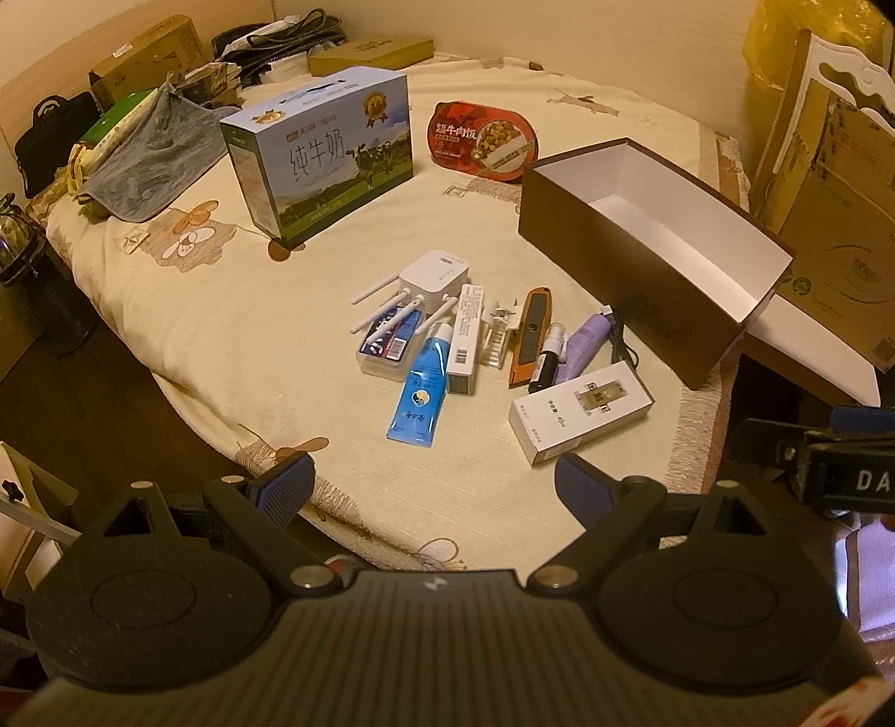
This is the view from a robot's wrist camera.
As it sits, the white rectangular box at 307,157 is 0.20m tall.
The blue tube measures 0.04m across.
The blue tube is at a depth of 0.43m.
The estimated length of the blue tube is 0.14m.
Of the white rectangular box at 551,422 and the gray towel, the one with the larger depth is the gray towel.
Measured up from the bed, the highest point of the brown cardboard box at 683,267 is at 0.12m.
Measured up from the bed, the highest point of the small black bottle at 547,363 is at 0.03m.
